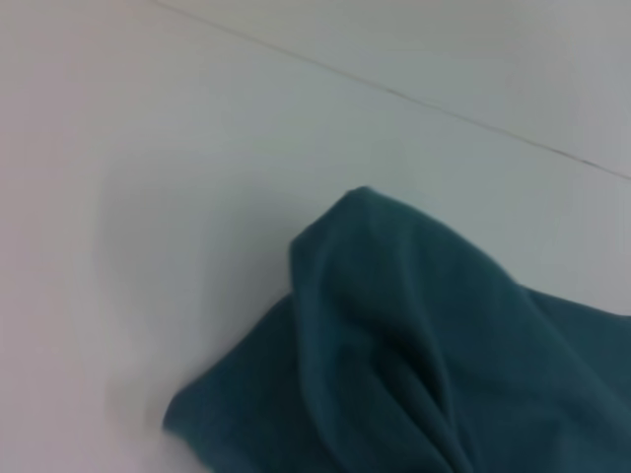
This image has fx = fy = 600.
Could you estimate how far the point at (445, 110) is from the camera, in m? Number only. 0.409
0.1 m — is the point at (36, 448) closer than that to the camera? no
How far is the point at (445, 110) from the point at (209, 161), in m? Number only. 0.195
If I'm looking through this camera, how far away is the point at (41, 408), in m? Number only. 0.191
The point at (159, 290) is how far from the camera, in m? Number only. 0.232
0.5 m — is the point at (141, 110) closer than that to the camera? yes
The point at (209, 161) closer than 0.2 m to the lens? no
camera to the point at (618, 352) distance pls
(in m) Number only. 0.343
